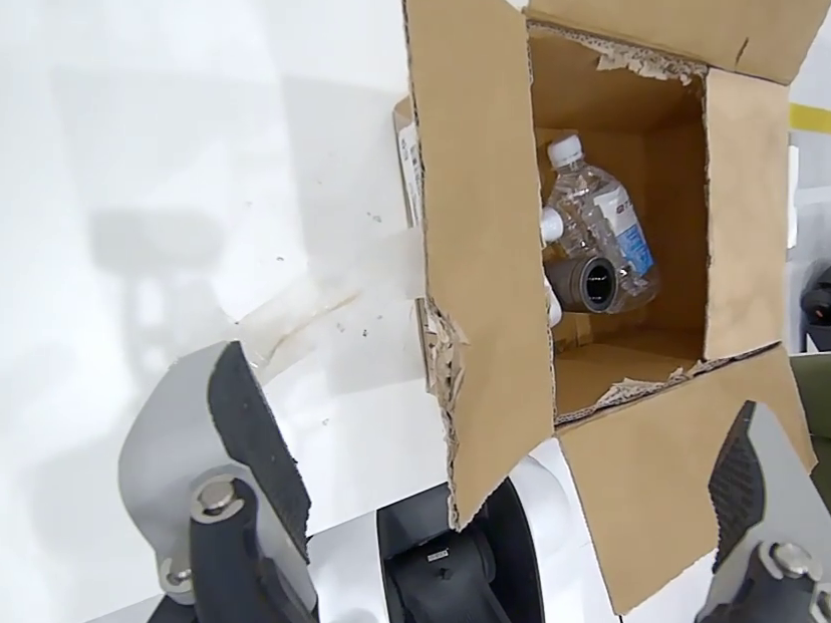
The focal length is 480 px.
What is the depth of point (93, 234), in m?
0.280
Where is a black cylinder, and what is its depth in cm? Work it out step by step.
Location: (581, 282)
Endpoints: (579, 257), (584, 312)
Size in the image = √((584 - 579)² + (312 - 257)²) = 55 px
Real size ≈ 4.9 cm
Depth = focal length · real size / size in the image = 480 · 4.9 / 55 = 42.8 cm
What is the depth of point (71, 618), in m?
0.295
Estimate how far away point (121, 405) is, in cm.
30.0
